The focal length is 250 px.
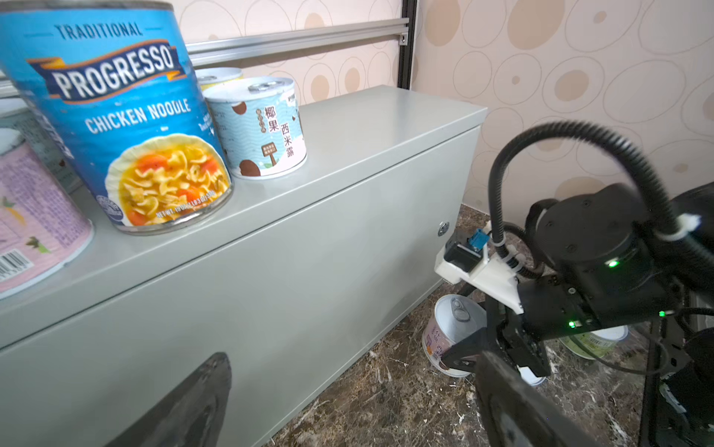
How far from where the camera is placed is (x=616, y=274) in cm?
18.1

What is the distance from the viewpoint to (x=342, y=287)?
313mm

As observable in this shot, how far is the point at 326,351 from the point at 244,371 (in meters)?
0.126

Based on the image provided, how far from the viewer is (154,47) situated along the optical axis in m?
0.128

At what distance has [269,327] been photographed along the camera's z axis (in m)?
0.260

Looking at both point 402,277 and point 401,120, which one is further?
point 402,277

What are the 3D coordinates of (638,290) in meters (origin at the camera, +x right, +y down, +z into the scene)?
(0.218, 0.048, 0.189)

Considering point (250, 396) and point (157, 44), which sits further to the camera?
point (250, 396)

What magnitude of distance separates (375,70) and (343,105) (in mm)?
438

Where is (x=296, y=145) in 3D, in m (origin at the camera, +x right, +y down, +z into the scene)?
(-0.051, -0.065, 0.222)

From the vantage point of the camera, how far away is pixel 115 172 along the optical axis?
0.138 m

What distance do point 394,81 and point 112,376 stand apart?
877 millimetres

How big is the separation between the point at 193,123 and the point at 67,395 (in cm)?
18.7

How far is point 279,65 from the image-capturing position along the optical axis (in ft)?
1.755

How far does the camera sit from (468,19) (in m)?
0.632

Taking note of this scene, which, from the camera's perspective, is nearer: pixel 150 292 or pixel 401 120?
pixel 150 292

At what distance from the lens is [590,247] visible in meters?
0.179
